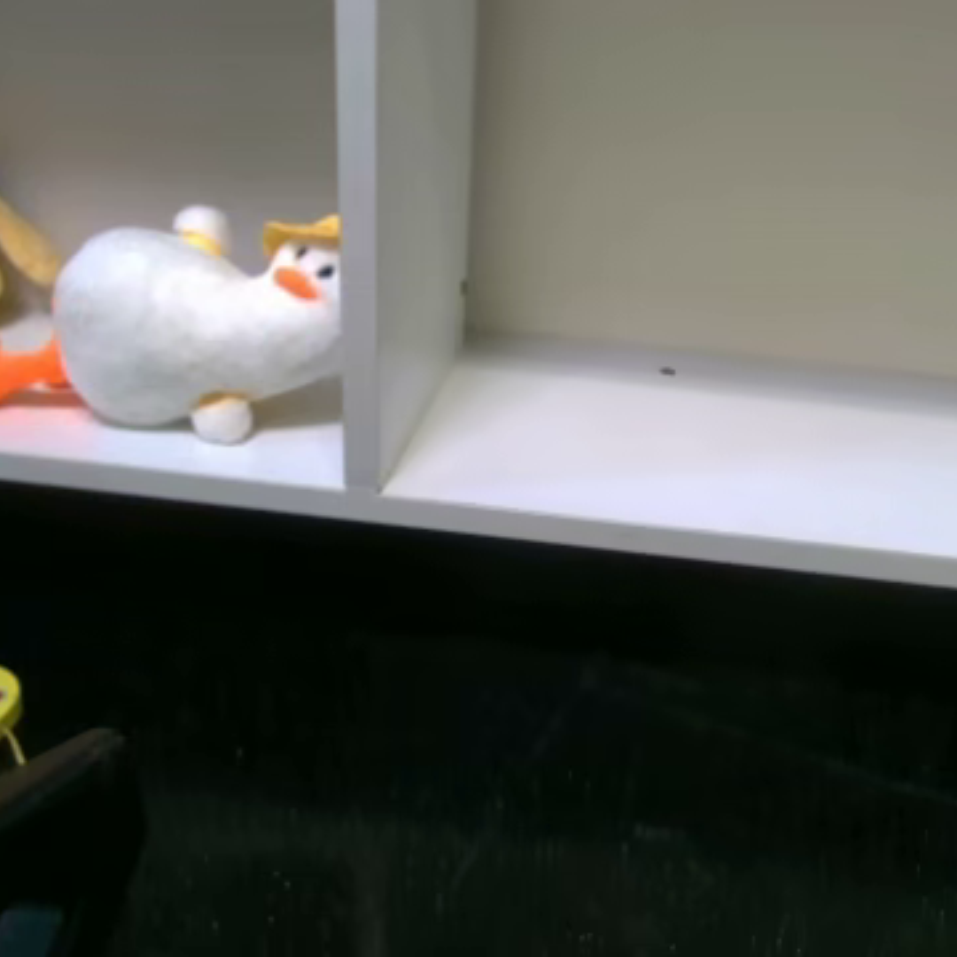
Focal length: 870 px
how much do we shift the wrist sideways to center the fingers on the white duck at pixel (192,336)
145 millimetres to the left or so.
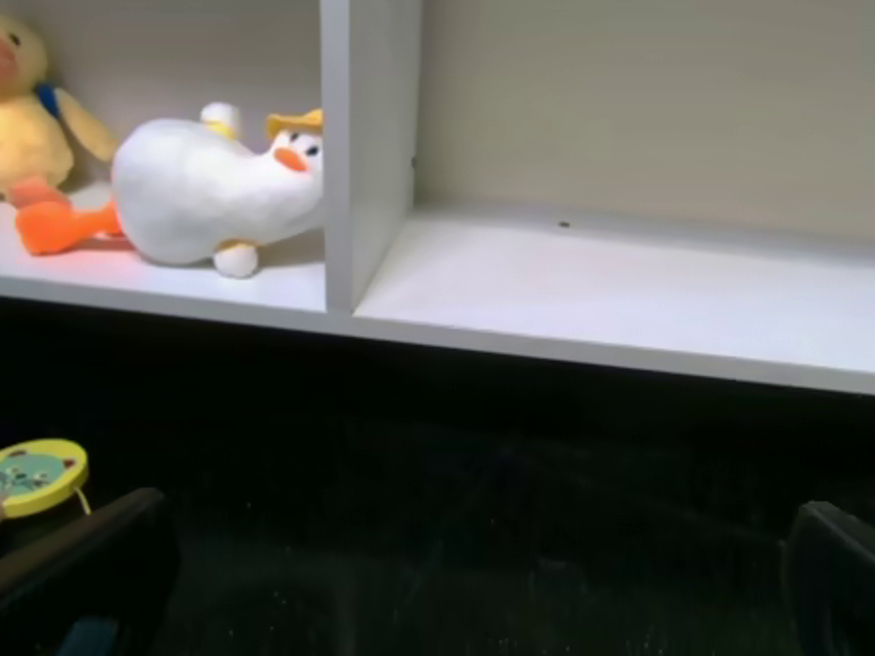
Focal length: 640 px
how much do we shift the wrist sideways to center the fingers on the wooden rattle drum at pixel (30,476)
222 millimetres to the left or so.
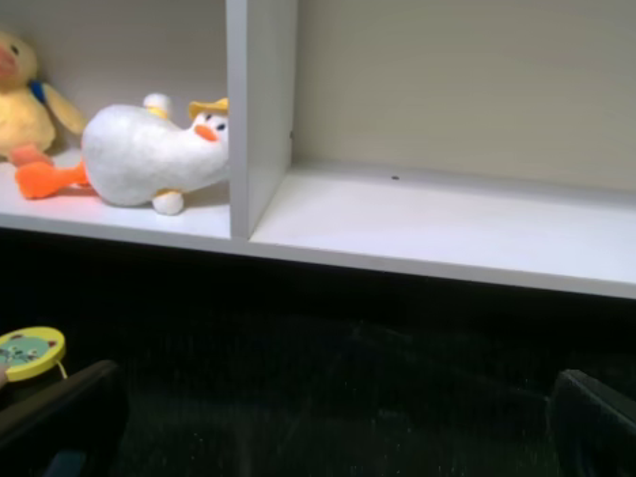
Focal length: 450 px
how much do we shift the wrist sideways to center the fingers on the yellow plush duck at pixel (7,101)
309 millimetres to the left or so.
